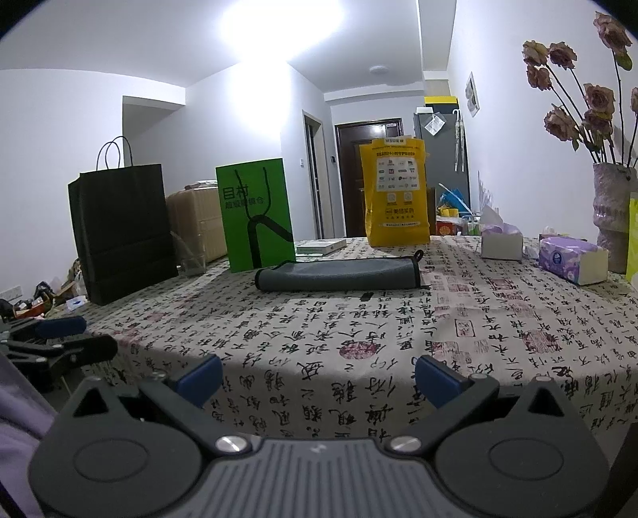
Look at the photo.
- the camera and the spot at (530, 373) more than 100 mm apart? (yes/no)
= Yes
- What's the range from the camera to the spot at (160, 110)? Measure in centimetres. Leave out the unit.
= 303.4
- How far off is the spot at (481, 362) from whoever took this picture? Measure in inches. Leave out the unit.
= 9.9
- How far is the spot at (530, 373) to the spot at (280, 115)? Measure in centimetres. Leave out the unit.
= 350.0
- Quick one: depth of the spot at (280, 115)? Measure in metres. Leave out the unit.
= 2.976
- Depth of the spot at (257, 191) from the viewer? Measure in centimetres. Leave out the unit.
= 69.2
